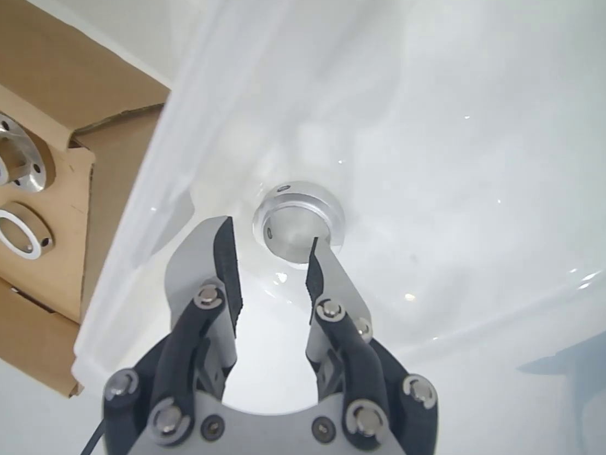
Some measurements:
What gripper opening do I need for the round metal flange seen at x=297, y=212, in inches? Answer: Around 2.0 inches, I'd say.
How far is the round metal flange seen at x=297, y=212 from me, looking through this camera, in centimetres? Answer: Roughly 14.1 centimetres from the viewpoint.
